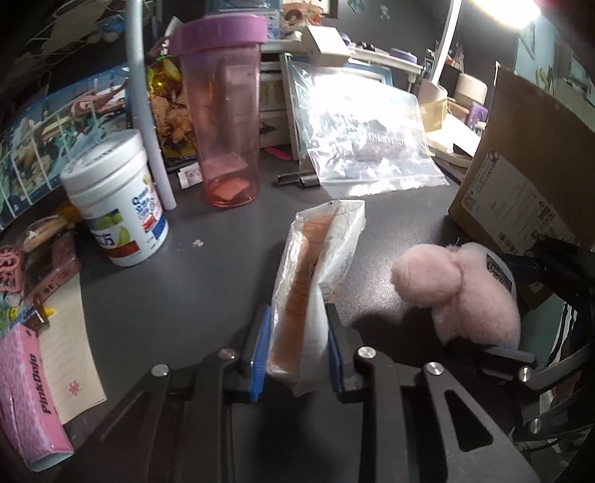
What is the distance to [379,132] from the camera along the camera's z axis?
24.8cm

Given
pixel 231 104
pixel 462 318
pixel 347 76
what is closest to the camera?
pixel 462 318

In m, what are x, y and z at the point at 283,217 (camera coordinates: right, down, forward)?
(-0.011, -0.030, 0.199)

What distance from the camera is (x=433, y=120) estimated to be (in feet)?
1.007

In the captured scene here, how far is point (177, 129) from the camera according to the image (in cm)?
22.5

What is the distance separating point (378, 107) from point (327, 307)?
0.275 metres

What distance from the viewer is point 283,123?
27.7 cm

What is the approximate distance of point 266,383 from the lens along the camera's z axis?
0.362ft

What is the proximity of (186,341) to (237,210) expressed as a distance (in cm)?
12.5

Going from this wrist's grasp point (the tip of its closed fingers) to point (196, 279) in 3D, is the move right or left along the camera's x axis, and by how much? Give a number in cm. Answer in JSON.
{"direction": "left", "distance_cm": 7.2}

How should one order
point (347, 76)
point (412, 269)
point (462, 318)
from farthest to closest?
1. point (347, 76)
2. point (412, 269)
3. point (462, 318)

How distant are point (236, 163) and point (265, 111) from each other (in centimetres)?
13.5

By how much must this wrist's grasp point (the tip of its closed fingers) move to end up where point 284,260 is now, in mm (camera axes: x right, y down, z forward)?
(-7, -29, 4)

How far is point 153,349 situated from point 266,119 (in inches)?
11.19

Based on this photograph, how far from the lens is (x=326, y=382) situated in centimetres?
9.0

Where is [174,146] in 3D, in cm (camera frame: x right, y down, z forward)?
(-15.6, -13.3, 23.9)

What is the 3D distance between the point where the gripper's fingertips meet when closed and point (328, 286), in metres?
0.030

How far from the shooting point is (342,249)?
4.58 inches

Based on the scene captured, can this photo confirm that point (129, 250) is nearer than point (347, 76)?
Yes

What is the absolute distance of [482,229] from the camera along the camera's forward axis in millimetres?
176

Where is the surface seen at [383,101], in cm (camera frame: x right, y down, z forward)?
(12.0, -20.6, 24.9)

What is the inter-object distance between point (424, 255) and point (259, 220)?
0.135m

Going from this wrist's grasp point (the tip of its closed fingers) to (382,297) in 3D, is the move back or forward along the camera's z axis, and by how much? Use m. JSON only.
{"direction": "forward", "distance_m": 0.020}

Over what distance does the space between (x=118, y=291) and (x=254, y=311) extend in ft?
0.373

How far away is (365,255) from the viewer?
0.175 m

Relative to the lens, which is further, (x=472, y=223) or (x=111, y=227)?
(x=472, y=223)

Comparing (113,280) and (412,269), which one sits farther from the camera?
(113,280)
